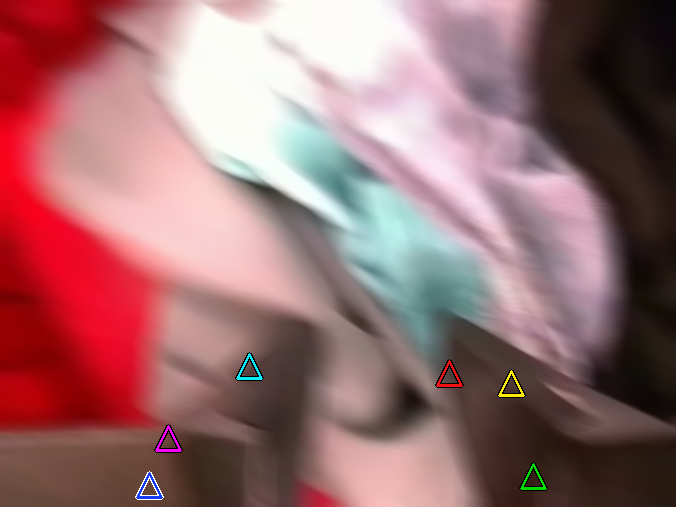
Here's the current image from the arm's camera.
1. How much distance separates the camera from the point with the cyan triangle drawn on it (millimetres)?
About 77mm from the camera.
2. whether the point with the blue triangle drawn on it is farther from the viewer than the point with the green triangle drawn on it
no
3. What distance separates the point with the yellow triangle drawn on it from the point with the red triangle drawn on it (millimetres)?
I get 27mm.
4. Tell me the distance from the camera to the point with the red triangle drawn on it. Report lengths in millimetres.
About 96mm from the camera.
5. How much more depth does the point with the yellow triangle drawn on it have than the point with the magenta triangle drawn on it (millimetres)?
Depth difference is 35mm.
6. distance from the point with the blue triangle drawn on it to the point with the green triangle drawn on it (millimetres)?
About 53mm.
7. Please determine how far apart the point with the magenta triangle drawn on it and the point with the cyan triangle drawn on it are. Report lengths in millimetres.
Somewhere around 42mm.
